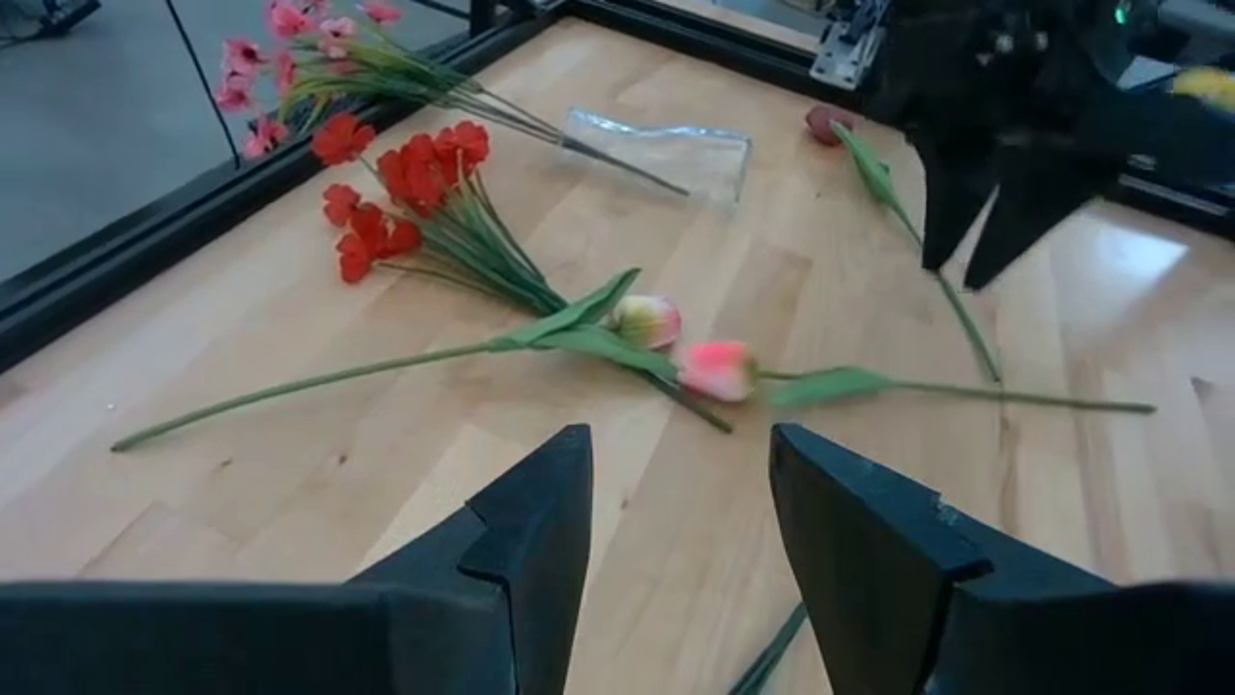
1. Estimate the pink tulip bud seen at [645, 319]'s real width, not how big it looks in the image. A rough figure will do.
A gripper closing on the pink tulip bud seen at [645, 319] needs an opening of about 3 cm.
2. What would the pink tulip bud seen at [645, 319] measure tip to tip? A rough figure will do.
A ruler laid along the pink tulip bud seen at [645, 319] would read about 4 cm.
